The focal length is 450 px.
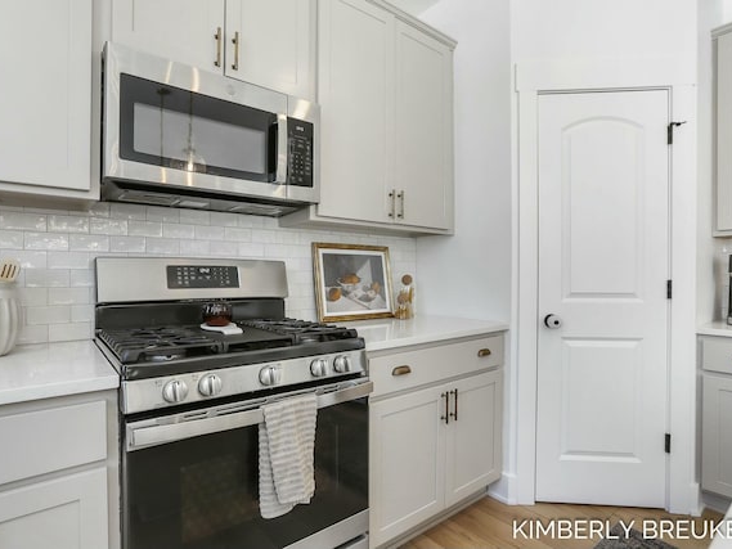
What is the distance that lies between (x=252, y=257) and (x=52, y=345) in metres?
0.84

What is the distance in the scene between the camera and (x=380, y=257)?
102 inches

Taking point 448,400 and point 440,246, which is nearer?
point 448,400

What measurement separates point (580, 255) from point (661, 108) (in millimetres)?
805

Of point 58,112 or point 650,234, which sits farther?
point 650,234

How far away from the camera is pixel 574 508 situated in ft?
7.44

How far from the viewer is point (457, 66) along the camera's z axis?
2610 millimetres

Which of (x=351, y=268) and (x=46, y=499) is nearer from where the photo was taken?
(x=46, y=499)

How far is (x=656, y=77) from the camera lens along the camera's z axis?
222 cm

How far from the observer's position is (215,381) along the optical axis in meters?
1.22

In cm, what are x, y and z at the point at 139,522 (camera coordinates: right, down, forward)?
(-57, 62, 112)

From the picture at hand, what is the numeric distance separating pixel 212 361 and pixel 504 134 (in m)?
1.87

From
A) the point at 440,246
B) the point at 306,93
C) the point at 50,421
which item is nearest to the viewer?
the point at 50,421

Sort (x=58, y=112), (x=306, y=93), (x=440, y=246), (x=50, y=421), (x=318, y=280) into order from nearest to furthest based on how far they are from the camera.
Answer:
(x=50, y=421) < (x=58, y=112) < (x=306, y=93) < (x=318, y=280) < (x=440, y=246)

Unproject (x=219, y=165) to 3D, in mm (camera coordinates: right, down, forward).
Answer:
(-537, -400, 1632)

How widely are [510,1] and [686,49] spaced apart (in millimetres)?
868

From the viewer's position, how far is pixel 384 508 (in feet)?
5.80

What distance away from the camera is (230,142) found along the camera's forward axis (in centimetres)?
167

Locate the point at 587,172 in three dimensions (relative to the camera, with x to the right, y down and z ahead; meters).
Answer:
(1.11, -0.51, 2.28)

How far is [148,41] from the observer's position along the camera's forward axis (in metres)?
1.49

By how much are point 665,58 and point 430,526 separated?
8.17ft

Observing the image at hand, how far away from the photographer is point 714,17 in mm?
2451

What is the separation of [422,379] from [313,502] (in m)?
0.68
